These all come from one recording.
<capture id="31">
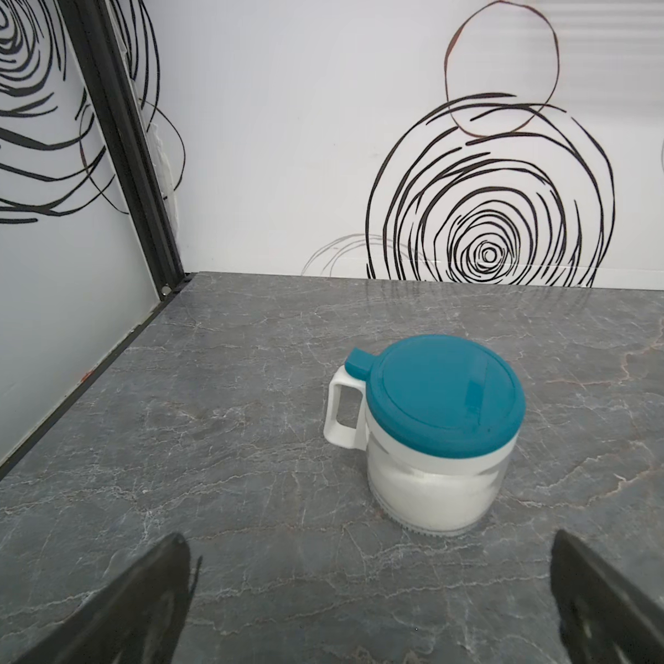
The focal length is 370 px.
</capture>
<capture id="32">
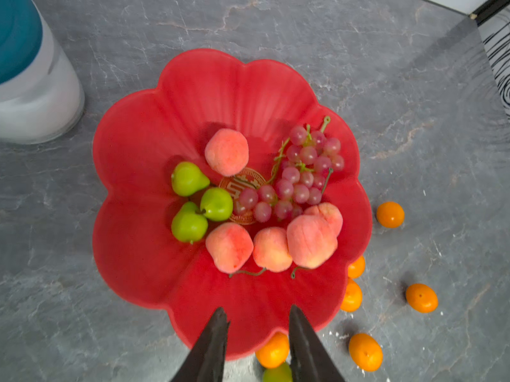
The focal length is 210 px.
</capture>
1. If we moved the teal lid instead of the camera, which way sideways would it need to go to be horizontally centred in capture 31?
left
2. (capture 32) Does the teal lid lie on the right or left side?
left
